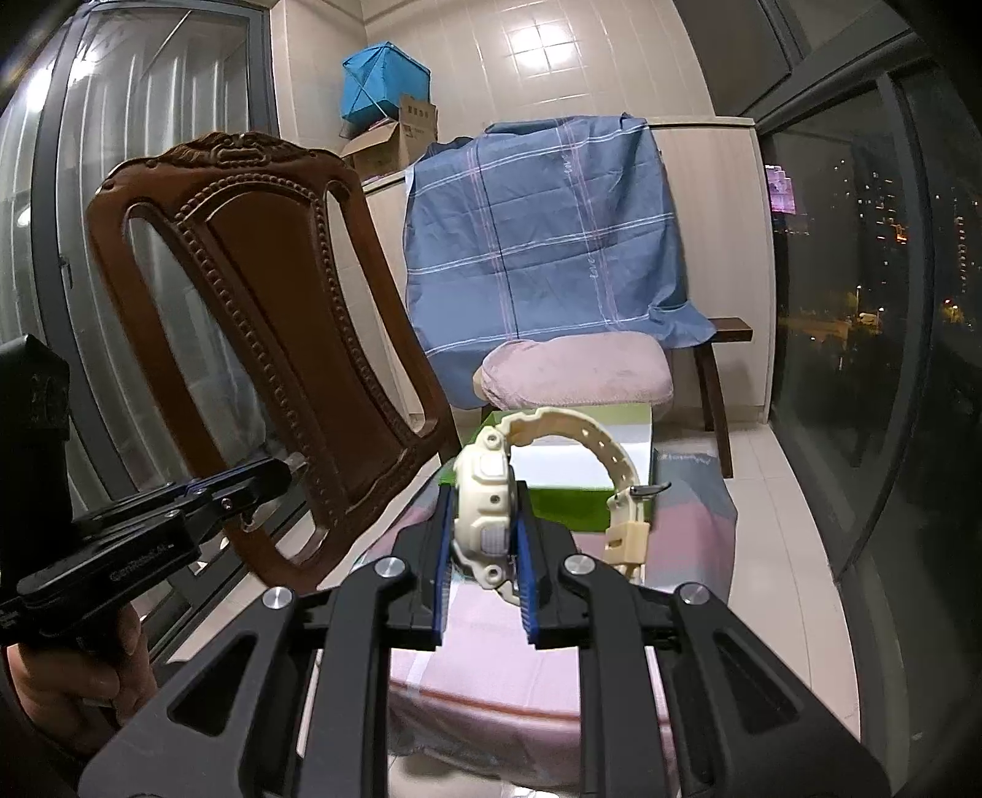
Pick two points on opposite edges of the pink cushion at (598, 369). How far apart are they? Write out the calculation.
Physical size ≈ 39.1 cm
Endpoints: (478, 372), (668, 368)
Size in pixels = √((668 - 478)² + (372 - 368)²) = 190 px
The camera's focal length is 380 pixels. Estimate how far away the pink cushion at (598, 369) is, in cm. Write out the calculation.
Depth = focal length × physical size / size in pixels = 380 × 39.1 / 190 = 78.2 cm
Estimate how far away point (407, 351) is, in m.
0.589
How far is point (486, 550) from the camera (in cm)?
9.3
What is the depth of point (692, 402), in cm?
125.8
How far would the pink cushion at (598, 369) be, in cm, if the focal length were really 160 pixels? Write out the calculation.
Depth = focal length × physical size / size in pixels = 160 × 39.1 / 190 = 32.9 cm
